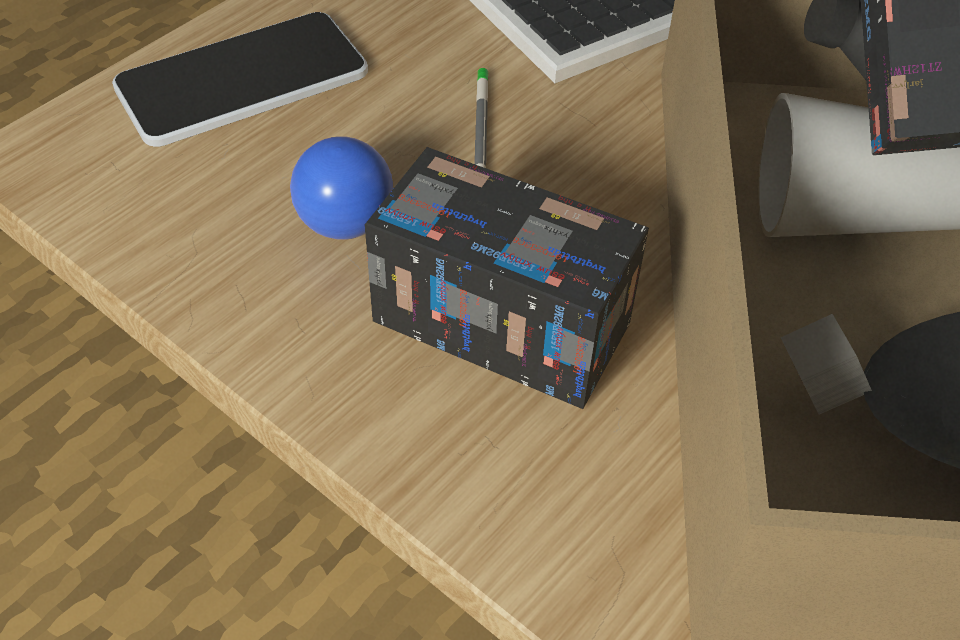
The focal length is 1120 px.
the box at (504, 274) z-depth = 20.4 in.
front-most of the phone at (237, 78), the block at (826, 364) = The block.
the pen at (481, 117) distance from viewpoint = 27.3 in.
